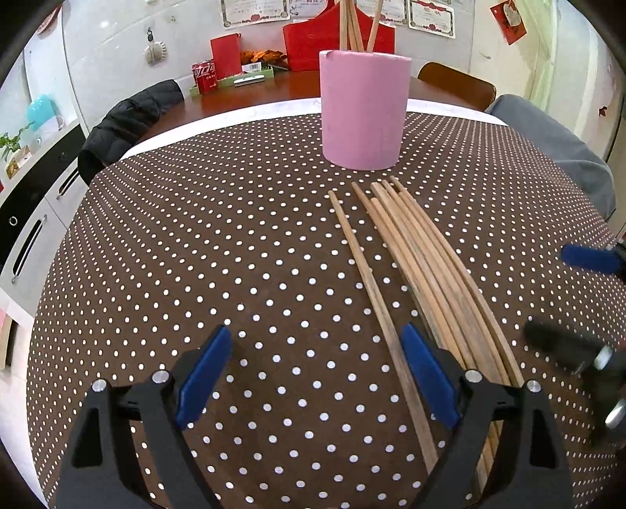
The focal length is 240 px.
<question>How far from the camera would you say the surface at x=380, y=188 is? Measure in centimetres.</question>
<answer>17.7</answer>
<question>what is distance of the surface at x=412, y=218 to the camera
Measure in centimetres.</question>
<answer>15.7</answer>
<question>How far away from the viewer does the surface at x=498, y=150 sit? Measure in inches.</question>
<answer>9.8</answer>
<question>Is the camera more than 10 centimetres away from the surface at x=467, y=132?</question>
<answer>Yes</answer>
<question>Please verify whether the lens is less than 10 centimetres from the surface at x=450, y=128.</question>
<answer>No</answer>
